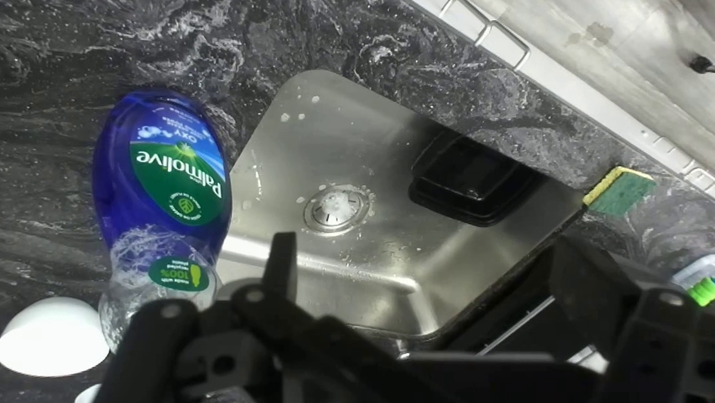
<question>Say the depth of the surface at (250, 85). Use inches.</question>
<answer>17.2 in</answer>
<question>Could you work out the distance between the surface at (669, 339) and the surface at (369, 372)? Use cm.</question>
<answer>6.1 cm</answer>
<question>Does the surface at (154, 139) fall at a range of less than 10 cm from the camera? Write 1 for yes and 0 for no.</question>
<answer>0</answer>
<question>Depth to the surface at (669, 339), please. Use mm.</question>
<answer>97 mm</answer>
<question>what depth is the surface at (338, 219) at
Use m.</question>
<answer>0.820 m</answer>
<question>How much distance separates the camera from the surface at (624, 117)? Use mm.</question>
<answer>648 mm</answer>
